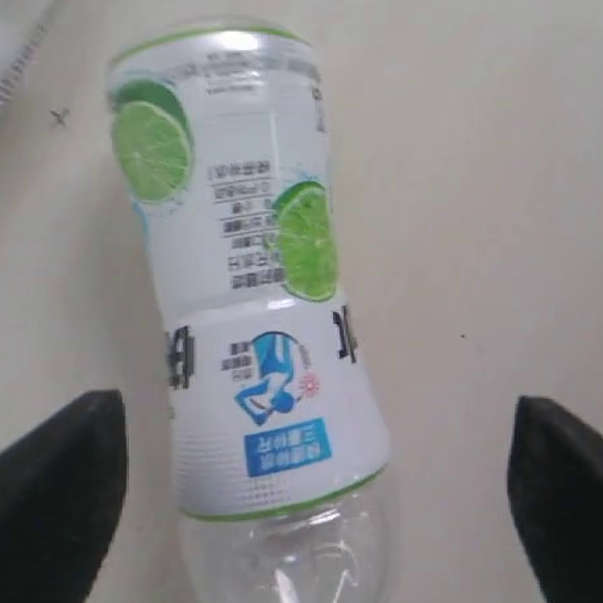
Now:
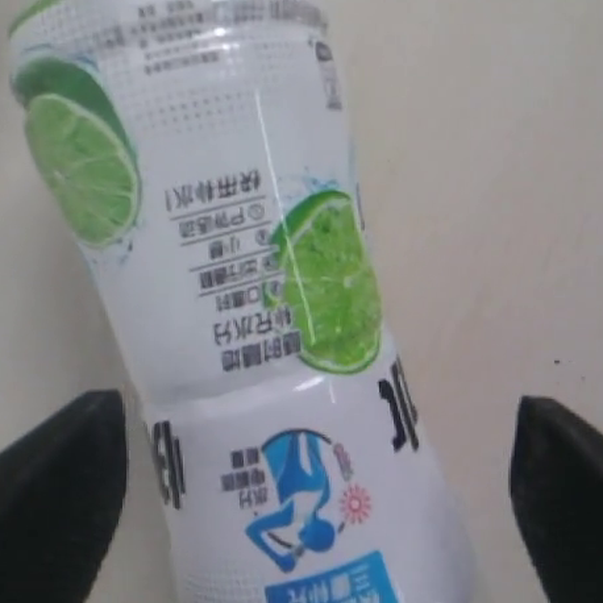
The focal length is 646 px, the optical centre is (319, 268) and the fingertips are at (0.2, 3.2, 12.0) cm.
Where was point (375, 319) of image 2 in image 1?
[334, 273]
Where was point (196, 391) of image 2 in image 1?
[210, 303]
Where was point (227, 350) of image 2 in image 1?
[235, 275]
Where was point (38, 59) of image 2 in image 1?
[137, 80]
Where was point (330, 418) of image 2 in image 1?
[299, 328]
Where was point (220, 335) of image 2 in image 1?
[232, 264]
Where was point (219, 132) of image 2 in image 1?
[247, 134]
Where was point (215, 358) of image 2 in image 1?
[227, 280]
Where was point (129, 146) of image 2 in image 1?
[190, 138]
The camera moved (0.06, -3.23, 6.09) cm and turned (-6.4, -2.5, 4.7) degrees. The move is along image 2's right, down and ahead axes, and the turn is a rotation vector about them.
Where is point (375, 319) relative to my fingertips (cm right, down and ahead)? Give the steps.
In image 1: (334, 273)
Lens distortion: small
Without the rotation = (334, 273) rotated by (6.4, 2.5, -4.7) degrees = (360, 198)
Parallax in y = 198 - 319 = -121 px
Pixels from centre = 198 - 268 = -70 px
Depth = (focal length × move down - pixels from centre × move ahead) / parallax = (646 × (-3.23) - (-70) × 6.09) / (-121) = (-2086.58 - (-426.3)) / (-121) = -1660.28 / (-121) = 13.7 cm
Right of the camera = (x - centre x) × depth / focal length = (375 - 319) × 13.7 / 646 = 1.2 cm
Down from the camera = (y - centre y) × depth / focal length = (319 - 268) × 13.7 / 646 = 1.1 cm
Offset = (right, down, depth) - fingertips = (1.2, 1.1, 13.7) - (0.2, 3.2, 12.0) = (1.0, -2.1, 1.7) cm
Between the fingers? no
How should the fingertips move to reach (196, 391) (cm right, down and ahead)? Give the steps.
In image 1: (210, 303)
Lens distortion: small
Without the rotation = (210, 303) rotated by (6.4, 2.5, -4.7) degrees = (239, 238)
Parallax in y = 238 - 391 = -153 px
Pixels from centre = 238 - 268 = -30 px
Depth = (focal length × move down - pixels from centre × move ahead) / parallax = (646 × (-3.23) - (-30) × 6.09) / (-153) = (-2086.58 - (-182.7)) / (-153) = -1903.88 / (-153) = 12.4 cm
Right of the camera = (x - centre x) × depth / focal length = (196 - 319) × 12.4 / 646 = -2.4 cm
Down from the camera = (y - centre y) × depth / focal length = (391 - 268) × 12.4 / 646 = 2.4 cm
Offset = (right, down, depth) - fingertips = (-2.4, 2.4, 12.4) - (0.2, 3.2, 12.0) = (-2.6, -0.8, 0.4) cm
Between the fingers? maybe
